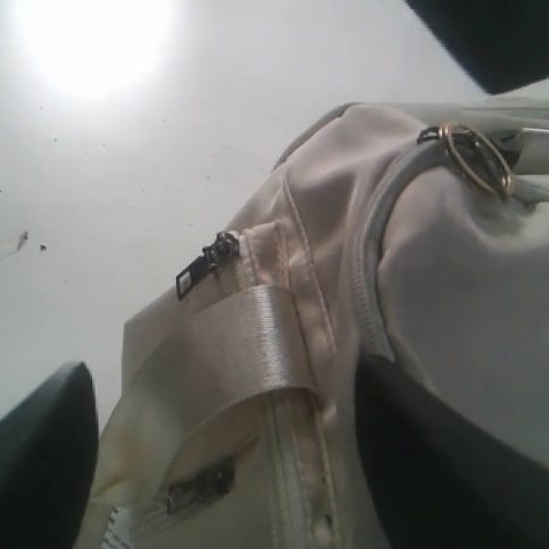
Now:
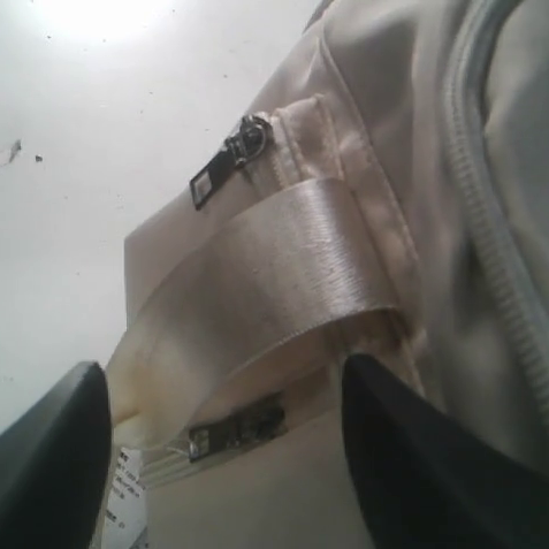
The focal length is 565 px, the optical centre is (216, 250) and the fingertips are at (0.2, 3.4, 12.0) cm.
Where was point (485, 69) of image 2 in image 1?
[383, 226]
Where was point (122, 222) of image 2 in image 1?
[116, 305]
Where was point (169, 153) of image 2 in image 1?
[158, 244]
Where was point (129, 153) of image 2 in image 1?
[123, 244]
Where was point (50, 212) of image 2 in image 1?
[52, 295]
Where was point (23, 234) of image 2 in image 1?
[28, 314]
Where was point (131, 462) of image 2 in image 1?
[119, 524]
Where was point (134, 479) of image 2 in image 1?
[120, 540]
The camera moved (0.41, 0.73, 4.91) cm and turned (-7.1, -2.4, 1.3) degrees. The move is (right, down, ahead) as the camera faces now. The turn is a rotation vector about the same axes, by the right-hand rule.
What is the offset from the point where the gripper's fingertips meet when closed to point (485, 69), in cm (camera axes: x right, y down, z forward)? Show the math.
In image 1: (383, 226)
Lens distortion: small
Without the rotation = (383, 226) rotated by (7.1, 2.4, -1.3) degrees = (410, 150)
Disparity in y = 150 − 69 = 81 px
Pixels from centre = 150 − 250 = -100 px
Depth = (focal length × move down − pixels from centre × move ahead) / disparity = (565 × 0.73 − (-100) × 4.91) / 81 = (412.45 − (-491)) / 81 = 903.45 / 81 = 11.2 cm
Right of the camera = (x − centre x) × depth / focal length = (485 − 216) × 11.2 / 565 = 5.3 cm
Down from the camera = (y − centre y) × depth / focal length = (69 − 250) × 11.2 / 565 = -3.6 cm
Offset = (right, down, depth) − fingertips = (5.3, -3.6, 11.2) − (0.2, 3.4, 12.0) = (5.1, -7.0, -0.8) cm
Would closing now pinch that exact spot? no
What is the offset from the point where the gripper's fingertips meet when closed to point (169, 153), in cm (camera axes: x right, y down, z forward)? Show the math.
In image 1: (158, 244)
Lens distortion: small
Without the rotation = (158, 244) rotated by (7.1, 2.4, -1.3) degrees = (181, 175)
Disparity in y = 175 − 153 = 22 px
Pixels from centre = 175 − 250 = -75 px
Depth = (focal length × move down − pixels from centre × move ahead) / disparity = (565 × 0.73 − (-75) × 4.91) / 22 = (412.45 − (-368.25)) / 22 = 780.7 / 22 = 35.5 cm
Right of the camera = (x − centre x) × depth / focal length = (169 − 216) × 35.5 / 565 = -3.0 cm
Down from the camera = (y − centre y) × depth / focal length = (153 − 250) × 35.5 / 565 = -6.1 cm
Offset = (right, down, depth) − fingertips = (-3.0, -6.1, 35.5) − (0.2, 3.4, 12.0) = (-3.2, -9.5, 23.5) cm
Would closing now pinch that exact spot? no
